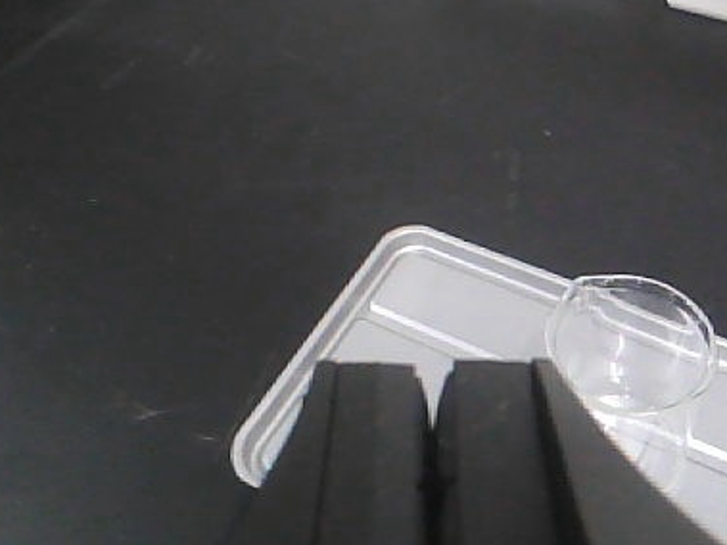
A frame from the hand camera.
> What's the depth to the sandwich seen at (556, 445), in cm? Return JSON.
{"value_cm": null}
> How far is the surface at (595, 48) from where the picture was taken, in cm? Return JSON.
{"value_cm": 54.3}
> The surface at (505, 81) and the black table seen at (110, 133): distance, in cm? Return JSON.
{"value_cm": 22.6}
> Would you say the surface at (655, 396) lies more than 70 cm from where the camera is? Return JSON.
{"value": false}
